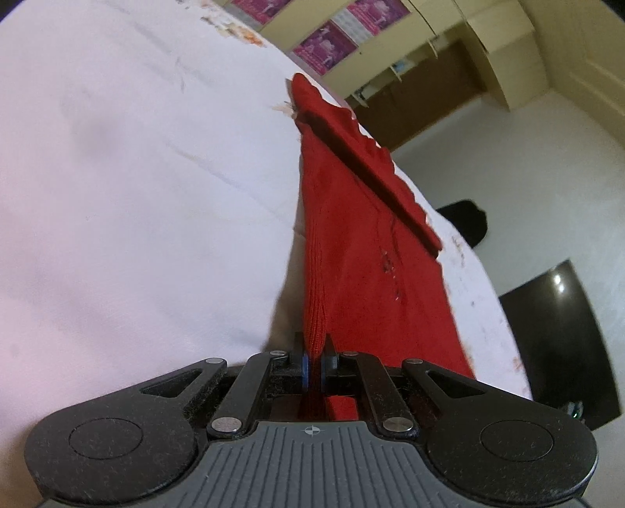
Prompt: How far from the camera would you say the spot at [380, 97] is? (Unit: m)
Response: The depth is 3.00m.

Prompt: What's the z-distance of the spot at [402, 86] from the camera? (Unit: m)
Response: The spot at [402, 86] sits about 2.88m away.

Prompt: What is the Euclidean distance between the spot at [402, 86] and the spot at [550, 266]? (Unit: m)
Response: Straight line: 2.55m.

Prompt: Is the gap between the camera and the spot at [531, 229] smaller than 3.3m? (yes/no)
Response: yes

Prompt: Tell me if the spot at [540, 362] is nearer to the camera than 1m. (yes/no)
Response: no

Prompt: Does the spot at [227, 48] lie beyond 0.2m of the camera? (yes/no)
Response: yes

